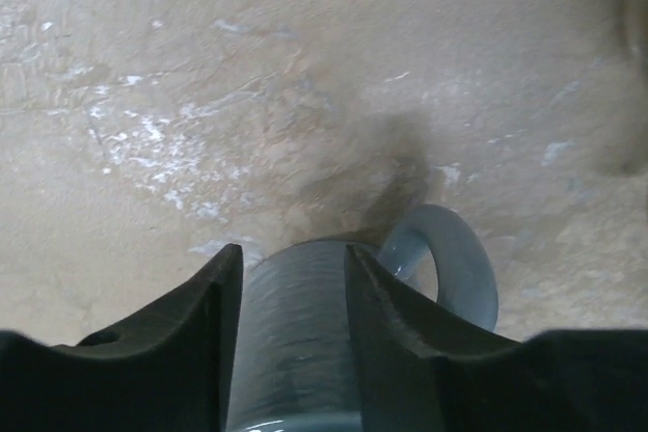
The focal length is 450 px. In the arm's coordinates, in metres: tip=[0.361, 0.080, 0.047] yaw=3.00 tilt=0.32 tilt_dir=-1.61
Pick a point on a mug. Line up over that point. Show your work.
Mug: pixel (294, 399)
Where the gripper would land: (297, 192)
Offset right in the picture ≈ 0.001 m
Offset up in the picture ≈ -0.024 m
Picture right, in the arm's axes = (cos(yaw), sin(yaw)) = (cos(3.00), sin(3.00)) = (-0.990, 0.141)
Picture up, in the arm's axes = (-sin(yaw), cos(yaw)) = (-0.141, -0.990)
Move = offset right × picture right + offset up × picture up = 0.001 × (-0.990, 0.141) + (-0.024) × (-0.141, -0.990) = (0.002, 0.024) m
Goal = tip + move = (0.361, 0.080) + (0.002, 0.024) = (0.363, 0.104) m
Distance to move = √(0.002² + 0.024²) = 0.024 m
Lined up to begin with (within 0.02 m)? 0.024 ≥ 0.02, so no
